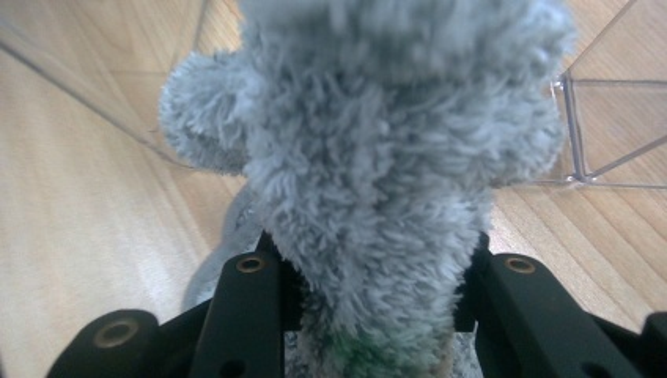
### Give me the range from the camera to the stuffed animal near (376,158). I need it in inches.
Somewhere near 2.5 in.

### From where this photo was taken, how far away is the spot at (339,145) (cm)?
It's roughly 6.4 cm from the lens.

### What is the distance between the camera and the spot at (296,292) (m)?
Depth: 0.078 m.

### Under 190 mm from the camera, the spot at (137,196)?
Yes.

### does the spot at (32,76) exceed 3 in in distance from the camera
Yes.

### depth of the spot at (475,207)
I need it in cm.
It's roughly 7.1 cm from the lens.

